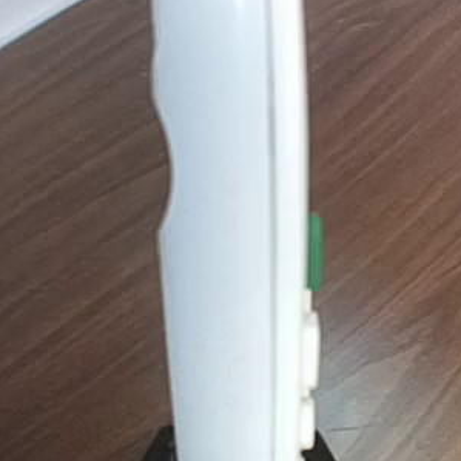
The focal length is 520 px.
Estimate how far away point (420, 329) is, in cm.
26.2
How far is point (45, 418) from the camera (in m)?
0.253
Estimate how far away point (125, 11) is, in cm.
45.5
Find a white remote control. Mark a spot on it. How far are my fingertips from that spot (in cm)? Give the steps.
Where the fingertips would meet: pixel (239, 452), depth ~ 9.3 cm
White remote control: pixel (228, 63), depth ~ 5.7 cm
Forward = object depth - fingertip depth = 5.7 - 9.3 = -3.6 cm
Right of the fingertips ~ -0.2 cm
Down from the fingertips ~ -6.6 cm
Distance = sqrt(forward**2 + right**2 + down**2) = sqrt((-3.6)**2 + (-0.2)**2 + (-6.6)**2) = 7.5 cm
